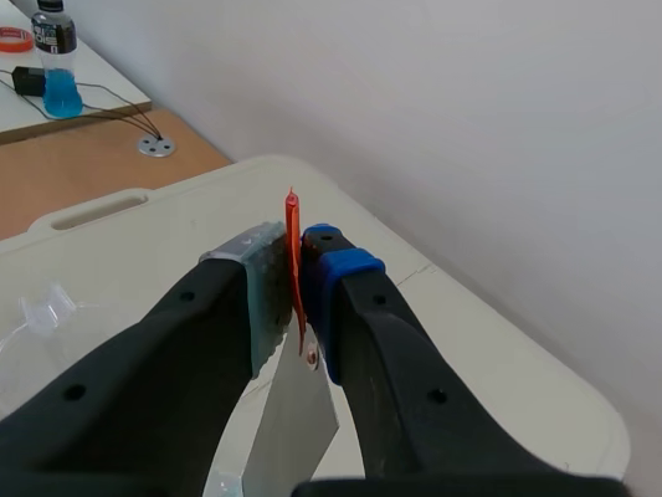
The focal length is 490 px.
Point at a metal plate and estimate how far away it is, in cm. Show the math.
Position in the image: (152, 147)
Edge pixels: (137, 143), (173, 150)
Size in the image = √((173 - 137)² + (150 - 143)²) = 37 px
Actual size ≈ 7.4 cm
Depth = focal length × actual size / size in the image = 490 × 7.4 / 37 = 98.0 cm
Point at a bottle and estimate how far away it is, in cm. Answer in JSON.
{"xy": [55, 40], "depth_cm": 86.6}
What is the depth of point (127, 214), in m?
0.53
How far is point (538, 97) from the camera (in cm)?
58.3
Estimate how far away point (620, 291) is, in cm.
61.0
